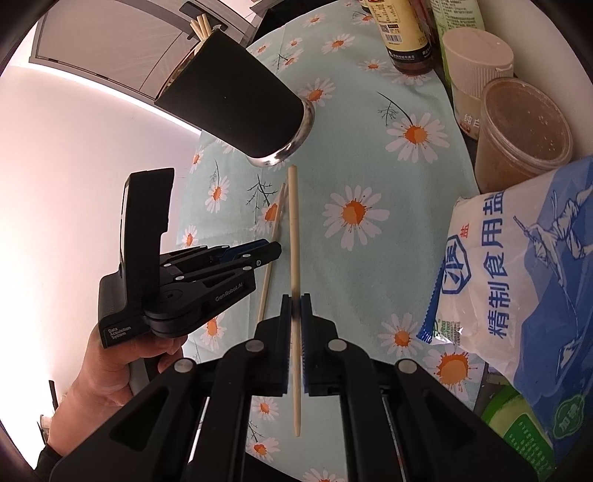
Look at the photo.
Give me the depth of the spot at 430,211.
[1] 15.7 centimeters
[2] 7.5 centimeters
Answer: [1] 15.7 centimeters
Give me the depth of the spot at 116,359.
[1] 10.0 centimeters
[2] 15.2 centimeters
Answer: [1] 10.0 centimeters
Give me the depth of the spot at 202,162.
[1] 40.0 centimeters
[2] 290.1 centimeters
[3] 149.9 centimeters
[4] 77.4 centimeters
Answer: [1] 40.0 centimeters
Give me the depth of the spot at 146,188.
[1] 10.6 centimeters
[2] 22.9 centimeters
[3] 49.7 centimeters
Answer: [1] 10.6 centimeters
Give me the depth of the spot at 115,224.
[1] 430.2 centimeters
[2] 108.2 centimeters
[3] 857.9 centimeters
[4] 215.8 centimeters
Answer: [2] 108.2 centimeters
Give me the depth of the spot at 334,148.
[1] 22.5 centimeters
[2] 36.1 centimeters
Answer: [1] 22.5 centimeters
